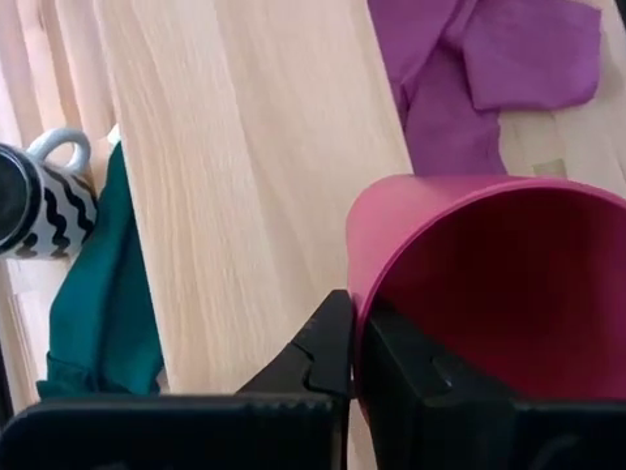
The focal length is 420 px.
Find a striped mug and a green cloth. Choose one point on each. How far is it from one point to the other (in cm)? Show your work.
Striped mug: pixel (8, 204), depth: about 35.6 cm
Green cloth: pixel (103, 357), depth: about 38.8 cm
Difference across the image: about 15.3 cm
Depth difference = 38.8 - 35.6 = 3.2 cm
Total distance = sqrt(difference across the image^2 + depth difference^2) = sqrt(15.3^2 + 3.2^2) = 15.6 cm
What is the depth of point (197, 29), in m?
0.305
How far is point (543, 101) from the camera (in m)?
0.417
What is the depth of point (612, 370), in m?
0.113
